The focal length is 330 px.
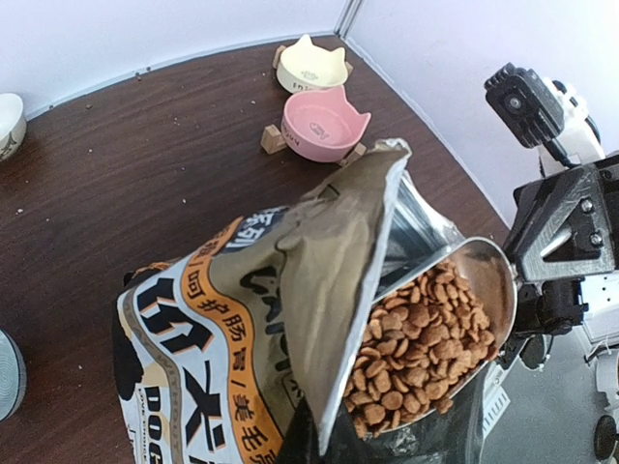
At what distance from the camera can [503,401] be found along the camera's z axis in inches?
16.99

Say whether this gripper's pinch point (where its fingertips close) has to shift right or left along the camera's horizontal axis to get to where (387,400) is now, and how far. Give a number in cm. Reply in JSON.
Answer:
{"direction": "right", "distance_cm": 2.5}

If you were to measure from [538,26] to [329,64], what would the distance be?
413 mm

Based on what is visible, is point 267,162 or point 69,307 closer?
point 69,307

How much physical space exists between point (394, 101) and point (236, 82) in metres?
0.333

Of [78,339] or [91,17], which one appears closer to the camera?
[78,339]

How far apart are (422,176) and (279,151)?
0.873ft

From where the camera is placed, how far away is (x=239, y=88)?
0.526m

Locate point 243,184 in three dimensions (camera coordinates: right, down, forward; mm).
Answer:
(-106, -81, 448)

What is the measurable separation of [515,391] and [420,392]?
48.7cm

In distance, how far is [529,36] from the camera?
0.429m

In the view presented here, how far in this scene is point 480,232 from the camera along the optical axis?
56.6 centimetres

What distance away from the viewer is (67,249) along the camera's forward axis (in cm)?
33.1

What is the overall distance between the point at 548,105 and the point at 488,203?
0.506 metres

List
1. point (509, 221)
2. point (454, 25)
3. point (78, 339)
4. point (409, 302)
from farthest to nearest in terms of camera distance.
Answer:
point (509, 221)
point (454, 25)
point (78, 339)
point (409, 302)

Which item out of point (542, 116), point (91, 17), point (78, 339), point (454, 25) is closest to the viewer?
point (542, 116)

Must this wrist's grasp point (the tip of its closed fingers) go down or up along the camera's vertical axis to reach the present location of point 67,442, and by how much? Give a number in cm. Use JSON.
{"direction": "down", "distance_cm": 17.4}

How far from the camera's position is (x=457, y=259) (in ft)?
0.491

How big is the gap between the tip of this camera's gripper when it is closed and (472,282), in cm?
10.1

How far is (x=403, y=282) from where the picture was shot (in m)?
0.117

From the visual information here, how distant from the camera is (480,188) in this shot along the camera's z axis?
618 mm

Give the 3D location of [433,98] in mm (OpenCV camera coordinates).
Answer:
(265, -328, 664)

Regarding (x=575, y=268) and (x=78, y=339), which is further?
(x=78, y=339)

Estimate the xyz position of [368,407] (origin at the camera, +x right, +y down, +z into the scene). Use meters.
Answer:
(0.019, 0.063, 0.111)

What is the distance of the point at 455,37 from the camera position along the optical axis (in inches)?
21.49

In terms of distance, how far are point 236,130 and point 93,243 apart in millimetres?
275

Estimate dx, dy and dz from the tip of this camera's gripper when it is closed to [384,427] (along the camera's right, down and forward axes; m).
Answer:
(0.024, 0.019, 0.017)
